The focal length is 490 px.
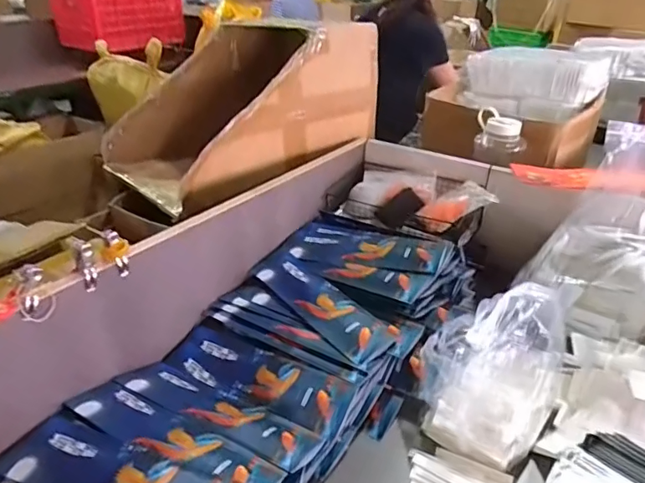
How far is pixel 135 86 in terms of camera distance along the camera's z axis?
2.043 meters

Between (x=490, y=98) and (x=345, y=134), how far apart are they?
0.457 metres

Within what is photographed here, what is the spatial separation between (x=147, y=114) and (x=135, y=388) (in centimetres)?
66.3

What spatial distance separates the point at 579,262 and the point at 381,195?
359mm

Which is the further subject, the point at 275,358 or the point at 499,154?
the point at 499,154

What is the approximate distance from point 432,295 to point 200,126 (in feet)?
2.538

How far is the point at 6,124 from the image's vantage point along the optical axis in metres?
1.996

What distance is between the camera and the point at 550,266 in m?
0.788

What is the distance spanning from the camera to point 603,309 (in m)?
0.735

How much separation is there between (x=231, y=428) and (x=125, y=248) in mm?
251

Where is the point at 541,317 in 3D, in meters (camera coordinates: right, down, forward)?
(0.280, 0.097, 0.617)

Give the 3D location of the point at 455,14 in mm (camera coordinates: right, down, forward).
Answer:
(666, -1135, 2431)

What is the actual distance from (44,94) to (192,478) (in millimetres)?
2565

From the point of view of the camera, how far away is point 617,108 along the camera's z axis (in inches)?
72.60

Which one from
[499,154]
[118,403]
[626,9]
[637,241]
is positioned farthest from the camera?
[626,9]

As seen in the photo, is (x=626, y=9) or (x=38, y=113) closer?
(x=626, y=9)

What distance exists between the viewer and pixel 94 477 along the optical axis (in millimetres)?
513

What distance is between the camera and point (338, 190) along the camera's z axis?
0.963 m

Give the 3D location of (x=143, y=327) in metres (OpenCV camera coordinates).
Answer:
(-0.241, 0.117, 0.673)

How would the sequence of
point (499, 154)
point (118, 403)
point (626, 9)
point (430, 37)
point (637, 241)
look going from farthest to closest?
point (626, 9), point (430, 37), point (499, 154), point (637, 241), point (118, 403)

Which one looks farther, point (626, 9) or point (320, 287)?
point (626, 9)

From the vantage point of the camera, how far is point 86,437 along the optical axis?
0.562m

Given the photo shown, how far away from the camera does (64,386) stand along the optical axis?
616 millimetres
